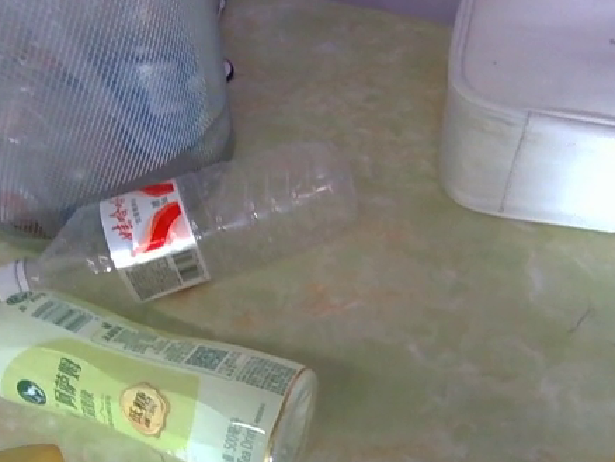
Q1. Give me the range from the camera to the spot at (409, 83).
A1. 50.1 cm

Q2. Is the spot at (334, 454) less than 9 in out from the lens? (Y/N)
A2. N

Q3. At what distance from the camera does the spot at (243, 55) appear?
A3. 54.8 cm

